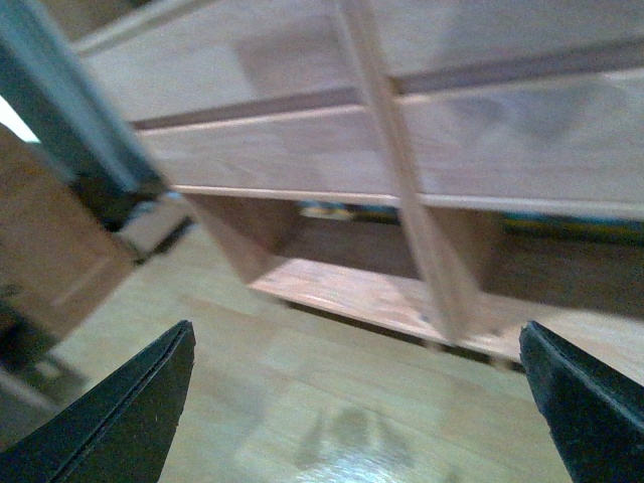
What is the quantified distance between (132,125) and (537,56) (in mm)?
745

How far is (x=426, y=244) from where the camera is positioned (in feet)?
1.954

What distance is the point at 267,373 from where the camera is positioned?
3.182 feet

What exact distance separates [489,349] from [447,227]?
0.806ft

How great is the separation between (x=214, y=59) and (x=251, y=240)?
61.9 cm

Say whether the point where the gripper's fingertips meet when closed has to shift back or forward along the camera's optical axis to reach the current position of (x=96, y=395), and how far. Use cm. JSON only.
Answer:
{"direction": "back", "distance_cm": 2.9}

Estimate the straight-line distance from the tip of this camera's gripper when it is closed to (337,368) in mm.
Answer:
841

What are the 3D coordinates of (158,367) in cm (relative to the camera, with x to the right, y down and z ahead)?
(-3.3, 2.5, 8.1)

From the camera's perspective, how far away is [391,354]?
2.860 feet

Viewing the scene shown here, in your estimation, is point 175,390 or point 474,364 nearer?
point 175,390

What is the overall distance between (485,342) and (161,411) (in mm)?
727

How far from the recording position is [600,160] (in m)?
0.372

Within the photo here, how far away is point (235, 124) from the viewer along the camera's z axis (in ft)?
2.039

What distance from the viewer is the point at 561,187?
0.413m

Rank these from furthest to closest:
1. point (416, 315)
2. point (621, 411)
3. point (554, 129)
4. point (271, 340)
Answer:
point (271, 340), point (416, 315), point (554, 129), point (621, 411)

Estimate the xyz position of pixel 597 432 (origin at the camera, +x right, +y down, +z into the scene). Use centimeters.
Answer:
(5.3, 3.6, 7.6)

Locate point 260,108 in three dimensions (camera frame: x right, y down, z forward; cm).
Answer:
(-8.8, -19.7, 56.9)

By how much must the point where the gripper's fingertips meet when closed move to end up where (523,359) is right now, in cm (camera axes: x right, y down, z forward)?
(4.3, 0.6, 0.1)

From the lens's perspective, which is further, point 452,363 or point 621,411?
point 452,363

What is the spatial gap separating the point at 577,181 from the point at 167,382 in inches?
17.20

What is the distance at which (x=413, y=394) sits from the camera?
30.94 inches

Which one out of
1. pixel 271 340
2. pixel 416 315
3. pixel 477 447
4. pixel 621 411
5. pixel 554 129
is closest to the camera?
pixel 621 411

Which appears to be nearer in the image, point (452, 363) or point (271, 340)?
point (452, 363)

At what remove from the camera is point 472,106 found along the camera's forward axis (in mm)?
400

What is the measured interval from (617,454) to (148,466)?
8.9cm

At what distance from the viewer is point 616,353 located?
61.6cm

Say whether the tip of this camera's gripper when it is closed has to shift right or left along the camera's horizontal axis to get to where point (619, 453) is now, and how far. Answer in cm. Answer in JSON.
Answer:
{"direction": "right", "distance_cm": 4.6}
